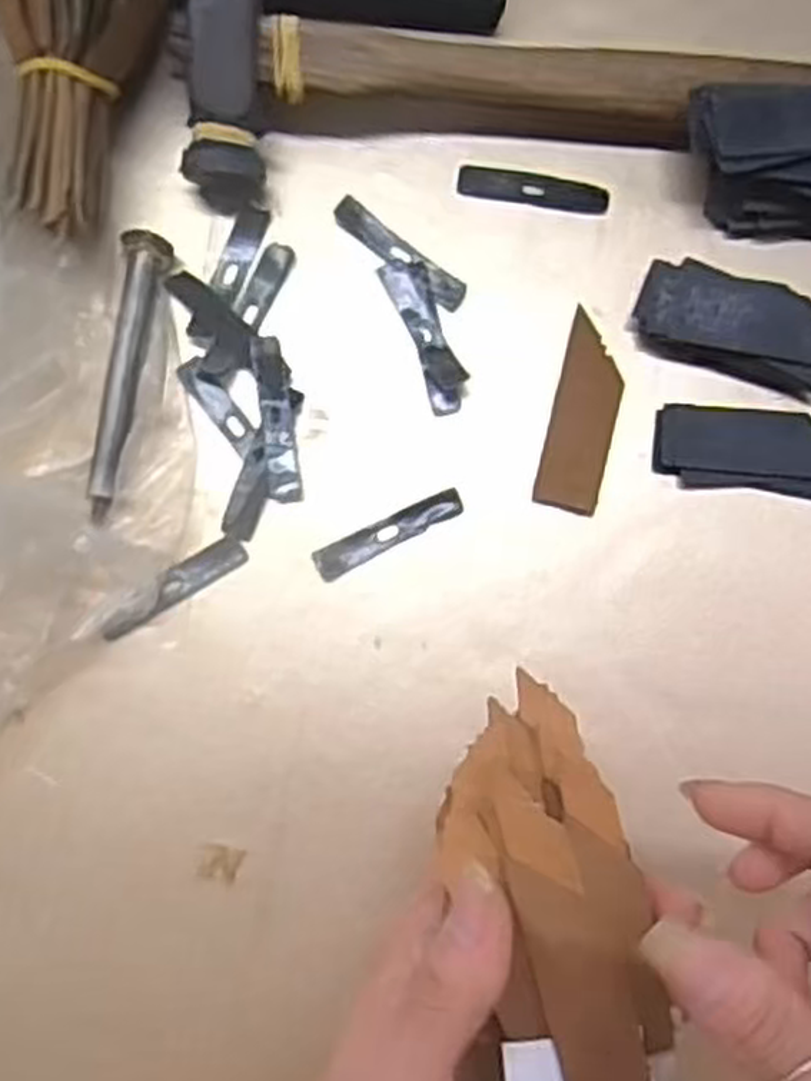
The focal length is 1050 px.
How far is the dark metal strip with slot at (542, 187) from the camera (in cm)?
36.4
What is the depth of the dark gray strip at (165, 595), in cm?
34.3
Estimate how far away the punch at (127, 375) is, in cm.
34.4
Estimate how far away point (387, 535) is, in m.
0.350
